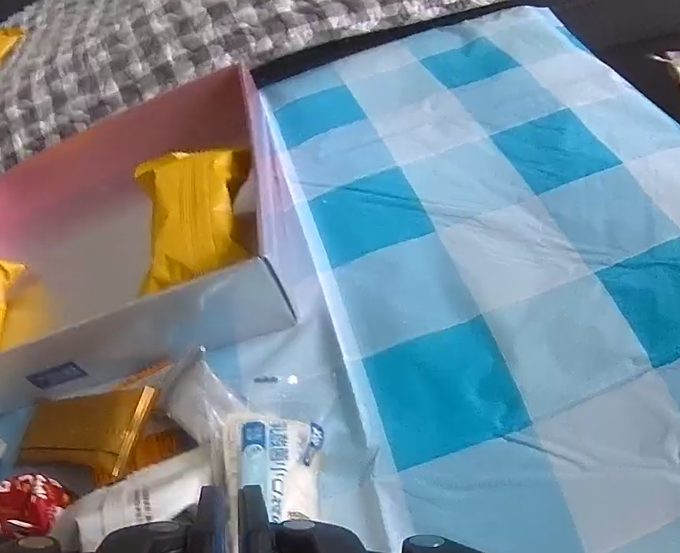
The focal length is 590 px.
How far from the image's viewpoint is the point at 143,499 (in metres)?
0.176

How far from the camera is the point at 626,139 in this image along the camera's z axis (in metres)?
0.295

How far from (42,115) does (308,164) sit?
0.851 ft

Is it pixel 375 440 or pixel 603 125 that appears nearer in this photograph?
pixel 375 440

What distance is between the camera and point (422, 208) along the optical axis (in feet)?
0.979

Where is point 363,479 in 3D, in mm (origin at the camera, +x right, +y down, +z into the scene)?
(10, 75, 212)

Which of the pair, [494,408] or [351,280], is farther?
[351,280]

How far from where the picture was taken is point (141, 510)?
170 mm

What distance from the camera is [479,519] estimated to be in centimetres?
19.0

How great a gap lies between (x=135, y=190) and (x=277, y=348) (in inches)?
7.57

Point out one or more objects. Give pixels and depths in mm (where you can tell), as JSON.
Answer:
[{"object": "box", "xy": [116, 341], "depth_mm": 258}, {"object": "white-and-blue packet", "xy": [273, 466]}]

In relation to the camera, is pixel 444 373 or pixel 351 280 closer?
pixel 444 373

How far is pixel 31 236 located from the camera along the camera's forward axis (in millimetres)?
398

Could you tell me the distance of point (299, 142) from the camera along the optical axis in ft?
1.195

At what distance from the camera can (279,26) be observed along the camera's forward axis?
0.418m

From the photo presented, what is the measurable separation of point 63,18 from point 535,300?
0.648 m

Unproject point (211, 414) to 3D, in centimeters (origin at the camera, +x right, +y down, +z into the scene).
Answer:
(-5.1, 5.5, 22.5)

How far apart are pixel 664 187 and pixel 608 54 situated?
265 mm
